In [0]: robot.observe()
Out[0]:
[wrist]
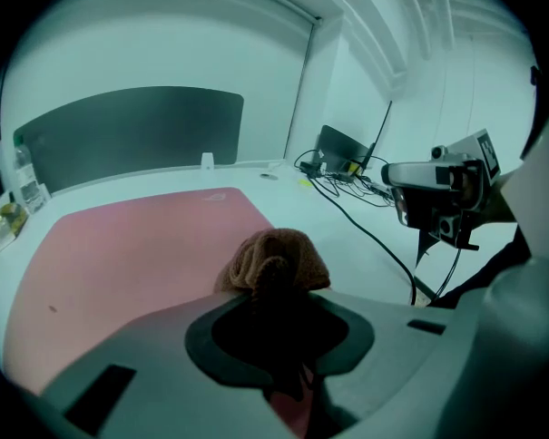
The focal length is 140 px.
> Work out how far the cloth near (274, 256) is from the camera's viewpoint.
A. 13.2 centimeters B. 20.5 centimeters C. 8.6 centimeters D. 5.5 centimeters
C.
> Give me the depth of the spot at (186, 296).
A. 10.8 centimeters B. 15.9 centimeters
A.
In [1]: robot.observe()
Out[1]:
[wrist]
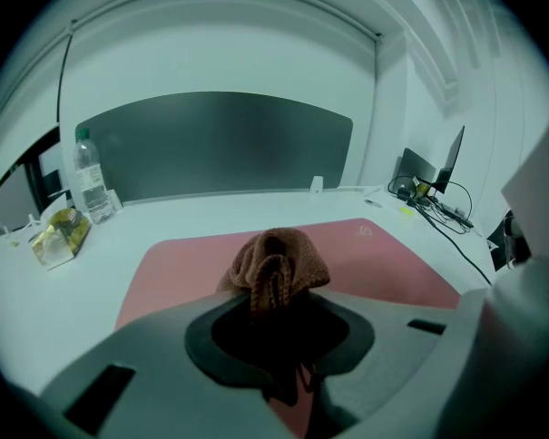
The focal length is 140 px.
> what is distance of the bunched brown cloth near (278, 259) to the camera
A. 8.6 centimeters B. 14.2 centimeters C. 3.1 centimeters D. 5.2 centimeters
A.
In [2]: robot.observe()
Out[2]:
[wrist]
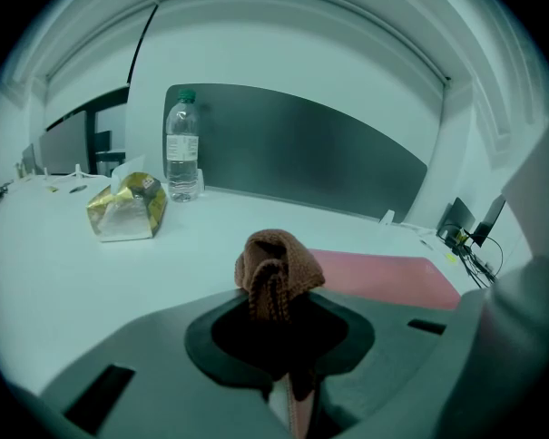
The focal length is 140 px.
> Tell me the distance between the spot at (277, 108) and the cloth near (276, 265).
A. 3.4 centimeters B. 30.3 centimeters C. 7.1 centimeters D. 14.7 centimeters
B.
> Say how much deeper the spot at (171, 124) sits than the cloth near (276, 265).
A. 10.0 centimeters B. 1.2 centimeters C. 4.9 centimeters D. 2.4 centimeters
A.
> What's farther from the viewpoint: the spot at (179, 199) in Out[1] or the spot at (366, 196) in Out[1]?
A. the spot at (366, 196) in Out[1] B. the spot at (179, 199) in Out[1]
A.
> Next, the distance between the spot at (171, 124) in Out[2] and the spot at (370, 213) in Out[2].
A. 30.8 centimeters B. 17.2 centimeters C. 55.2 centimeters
C.
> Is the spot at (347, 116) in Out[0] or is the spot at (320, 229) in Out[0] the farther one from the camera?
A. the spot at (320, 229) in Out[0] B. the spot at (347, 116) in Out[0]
B.
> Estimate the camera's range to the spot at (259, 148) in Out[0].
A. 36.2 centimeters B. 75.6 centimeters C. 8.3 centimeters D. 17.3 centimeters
B.
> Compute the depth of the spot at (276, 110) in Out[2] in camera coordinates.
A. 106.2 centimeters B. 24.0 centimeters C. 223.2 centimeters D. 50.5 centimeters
B.
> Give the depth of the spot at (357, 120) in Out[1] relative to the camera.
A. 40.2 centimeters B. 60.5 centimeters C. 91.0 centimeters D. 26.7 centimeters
B.
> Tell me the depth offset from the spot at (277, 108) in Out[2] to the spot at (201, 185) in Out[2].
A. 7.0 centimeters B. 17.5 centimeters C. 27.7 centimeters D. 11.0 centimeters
A.
